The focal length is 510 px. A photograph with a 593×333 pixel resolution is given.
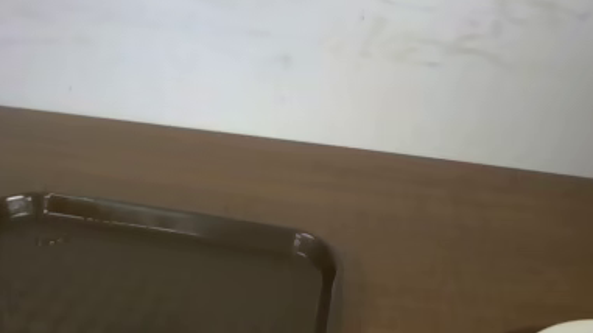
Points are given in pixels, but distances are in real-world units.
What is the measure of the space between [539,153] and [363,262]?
0.35 meters

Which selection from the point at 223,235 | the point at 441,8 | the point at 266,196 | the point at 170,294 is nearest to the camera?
the point at 170,294

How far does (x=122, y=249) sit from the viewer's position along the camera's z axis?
0.40 m

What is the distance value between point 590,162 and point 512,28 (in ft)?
0.69

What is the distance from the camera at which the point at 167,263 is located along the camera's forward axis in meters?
0.39

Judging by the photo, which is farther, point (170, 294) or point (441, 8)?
point (441, 8)

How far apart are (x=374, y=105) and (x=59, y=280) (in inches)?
16.23

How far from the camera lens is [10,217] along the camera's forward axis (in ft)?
1.42

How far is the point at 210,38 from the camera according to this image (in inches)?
24.43

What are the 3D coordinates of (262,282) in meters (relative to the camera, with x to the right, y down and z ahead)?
(-0.025, 0.088, 0.380)

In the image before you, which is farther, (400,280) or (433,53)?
(433,53)

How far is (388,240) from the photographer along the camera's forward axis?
0.46 meters

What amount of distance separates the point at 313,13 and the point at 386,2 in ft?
0.28

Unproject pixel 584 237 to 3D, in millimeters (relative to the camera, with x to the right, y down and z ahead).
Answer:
(292, 72, 494)

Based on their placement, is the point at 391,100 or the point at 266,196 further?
the point at 391,100

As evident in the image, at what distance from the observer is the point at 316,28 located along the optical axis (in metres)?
0.60

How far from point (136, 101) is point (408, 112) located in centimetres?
34.7

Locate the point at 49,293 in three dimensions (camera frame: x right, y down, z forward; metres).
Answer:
(-0.172, 0.089, 0.352)

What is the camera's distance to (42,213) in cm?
44.2

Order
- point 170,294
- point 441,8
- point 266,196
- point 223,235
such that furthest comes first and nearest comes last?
point 441,8 > point 266,196 > point 223,235 > point 170,294

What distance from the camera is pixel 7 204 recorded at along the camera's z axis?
0.43m

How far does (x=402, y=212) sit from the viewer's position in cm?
50.8

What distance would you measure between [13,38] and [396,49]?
0.47 metres
